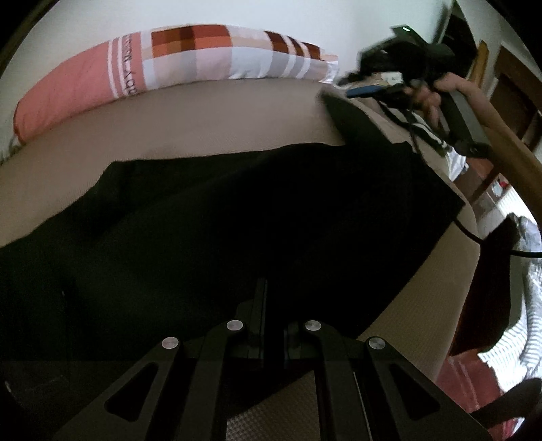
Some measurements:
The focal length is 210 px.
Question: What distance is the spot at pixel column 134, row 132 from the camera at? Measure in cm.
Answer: 23.1

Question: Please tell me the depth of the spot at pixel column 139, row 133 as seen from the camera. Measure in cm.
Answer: 23.2

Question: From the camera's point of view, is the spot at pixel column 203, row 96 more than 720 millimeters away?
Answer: no

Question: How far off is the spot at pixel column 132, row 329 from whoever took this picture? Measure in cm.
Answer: 10.4

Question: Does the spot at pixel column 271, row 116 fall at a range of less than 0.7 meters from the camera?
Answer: yes

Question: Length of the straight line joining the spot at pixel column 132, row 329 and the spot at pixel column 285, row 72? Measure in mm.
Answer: 617

